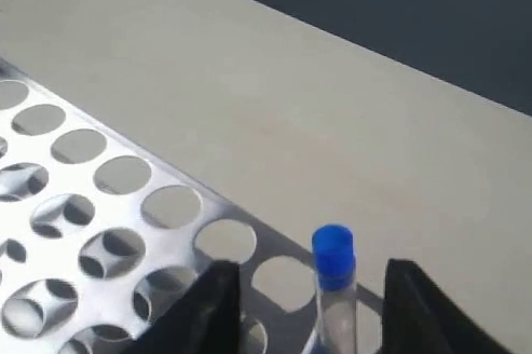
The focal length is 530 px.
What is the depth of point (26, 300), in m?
0.16
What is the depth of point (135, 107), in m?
0.39
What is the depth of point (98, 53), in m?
0.43
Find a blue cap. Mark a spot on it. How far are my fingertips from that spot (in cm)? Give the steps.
Where the fingertips would meet: pixel (314, 296), depth ≈ 12.0 cm
Blue cap: pixel (331, 242), depth ≈ 14.7 cm
Forward = object depth - fingertip depth = 14.7 - 12.0 = 2.7 cm
Right of the fingertips ≈ 0.5 cm
Down from the fingertips ≈ -0.8 cm
Straight-line distance = √(forward² + right² + down²) = √(2.7² + 0.5² + (-0.8)²) = 2.9 cm
